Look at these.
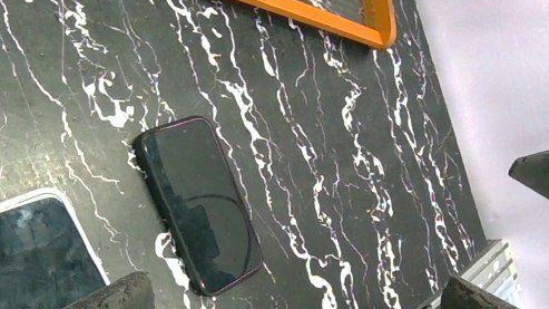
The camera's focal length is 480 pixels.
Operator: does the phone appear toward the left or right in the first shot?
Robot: left
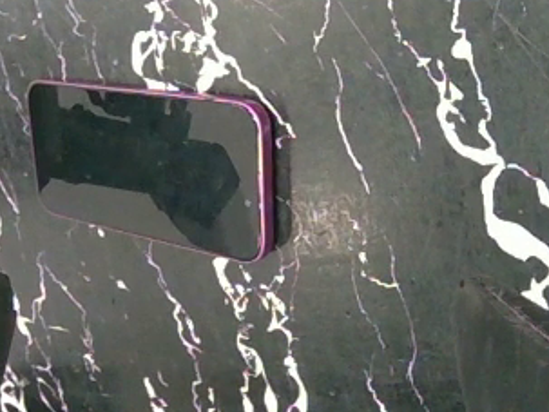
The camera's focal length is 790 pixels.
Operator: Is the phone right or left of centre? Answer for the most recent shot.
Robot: left
